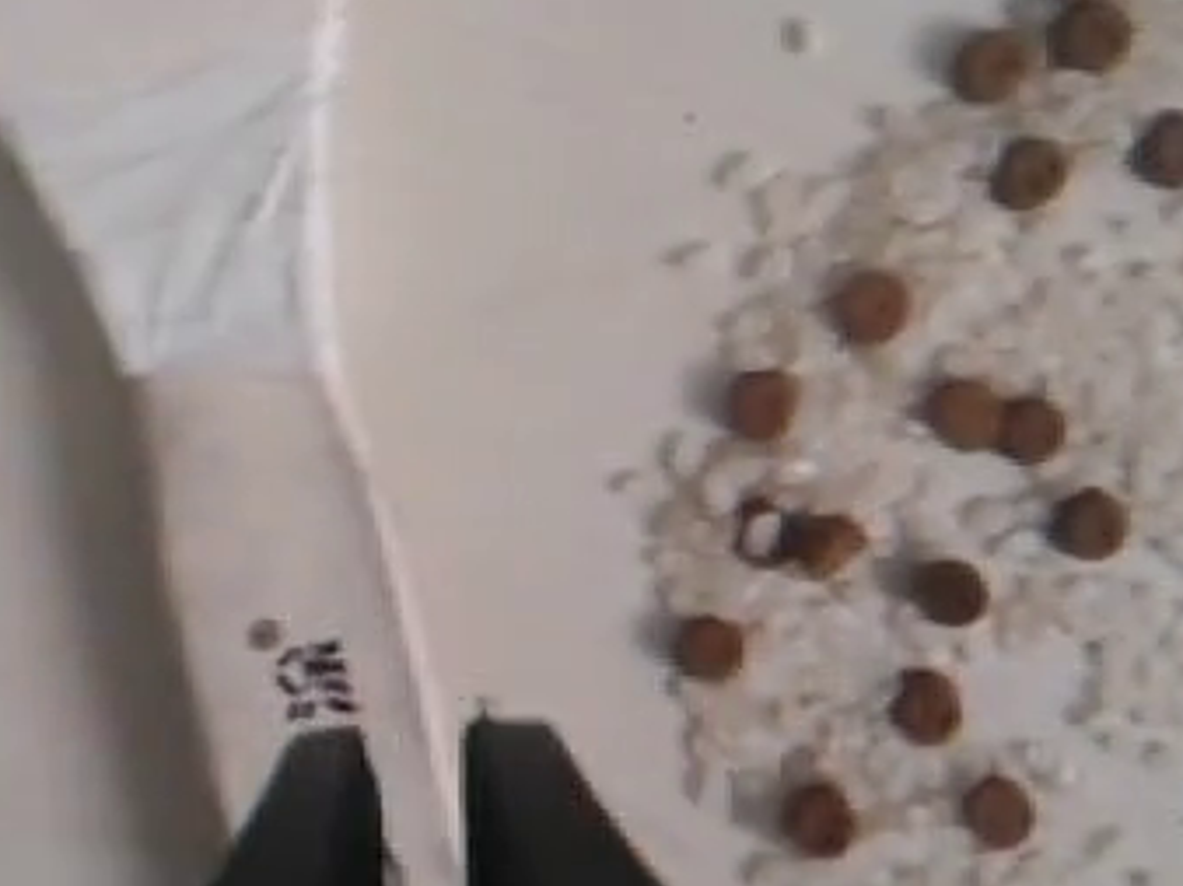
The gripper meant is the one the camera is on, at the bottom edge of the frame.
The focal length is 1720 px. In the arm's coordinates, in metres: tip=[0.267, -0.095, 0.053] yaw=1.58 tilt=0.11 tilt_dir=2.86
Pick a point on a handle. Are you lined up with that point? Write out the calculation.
Handle: at (299, 639)
Going straight down, the gripper lands at: (392, 530)
Offset right in the picture ≈ -0.010 m
Offset up in the picture ≈ -0.012 m
Picture right, in the arm's axes = (cos(yaw), sin(yaw)) = (cos(1.58), sin(1.58)) = (-0.009, 1.000)
Picture up, in the arm's axes = (-sin(yaw), cos(yaw)) = (-1.000, -0.009)
Move = offset right * picture right + offset up * picture up = -0.010 * (-0.009, 1.000) + (-0.012) * (-1.000, -0.009) = (0.012, -0.010) m
New position = tip + move = (0.267, -0.095) + (0.012, -0.010) = (0.279, -0.105) m
Distance to move = sqrt(0.012^2 + (-0.010)^2) = 0.016 m
Lined up (within 0.02 m)? 0.016 < 0.02, so yes
